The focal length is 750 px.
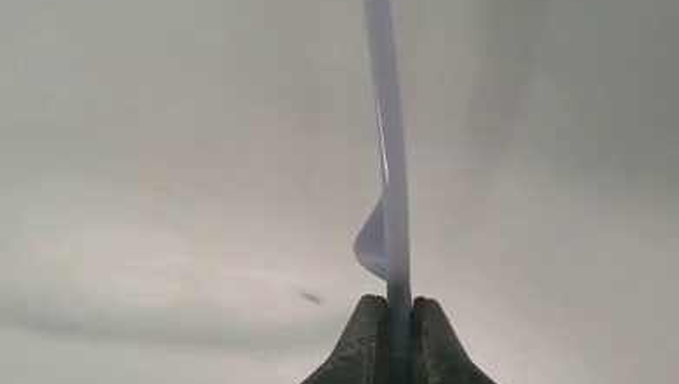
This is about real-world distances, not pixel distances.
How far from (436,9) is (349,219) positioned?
0.068 metres

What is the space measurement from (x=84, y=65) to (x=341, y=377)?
16.5 centimetres

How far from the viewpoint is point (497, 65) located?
217 mm

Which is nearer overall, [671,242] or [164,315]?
[671,242]

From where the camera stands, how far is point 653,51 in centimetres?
21.1

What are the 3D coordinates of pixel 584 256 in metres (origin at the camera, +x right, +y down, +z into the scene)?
(0.076, 0.020, 0.226)

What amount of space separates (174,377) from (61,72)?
4.04 inches

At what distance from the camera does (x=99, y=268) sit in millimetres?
245

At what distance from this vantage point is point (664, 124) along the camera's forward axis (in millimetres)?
215

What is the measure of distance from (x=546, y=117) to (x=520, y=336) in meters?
0.070

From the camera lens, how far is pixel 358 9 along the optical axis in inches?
8.58

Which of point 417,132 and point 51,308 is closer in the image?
point 417,132

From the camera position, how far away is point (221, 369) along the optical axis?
0.248 m

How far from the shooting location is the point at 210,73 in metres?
0.227

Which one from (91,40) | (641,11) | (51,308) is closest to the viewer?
(641,11)

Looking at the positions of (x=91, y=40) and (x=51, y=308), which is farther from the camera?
(x=51, y=308)

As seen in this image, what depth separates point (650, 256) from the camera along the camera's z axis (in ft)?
0.732

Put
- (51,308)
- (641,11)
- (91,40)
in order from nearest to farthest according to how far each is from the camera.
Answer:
(641,11)
(91,40)
(51,308)

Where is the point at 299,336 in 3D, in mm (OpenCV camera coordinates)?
(-12, 47, 242)

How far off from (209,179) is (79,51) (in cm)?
5.3

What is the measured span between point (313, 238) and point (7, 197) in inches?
3.80

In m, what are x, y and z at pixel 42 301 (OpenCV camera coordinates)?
(-0.095, 0.036, 0.250)

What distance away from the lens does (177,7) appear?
8.84 inches
